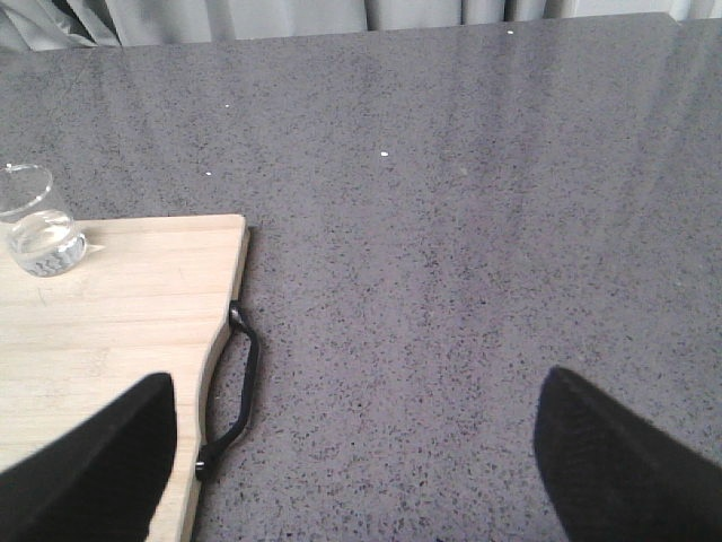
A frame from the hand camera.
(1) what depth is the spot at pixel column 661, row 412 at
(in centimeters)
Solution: 31.0
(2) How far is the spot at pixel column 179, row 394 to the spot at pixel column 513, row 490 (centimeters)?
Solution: 18.6
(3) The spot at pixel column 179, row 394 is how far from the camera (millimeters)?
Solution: 310
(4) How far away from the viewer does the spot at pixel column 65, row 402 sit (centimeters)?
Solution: 31.1
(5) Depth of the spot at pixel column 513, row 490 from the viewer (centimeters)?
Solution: 28.4
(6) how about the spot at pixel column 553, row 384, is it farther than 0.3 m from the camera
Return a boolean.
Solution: false
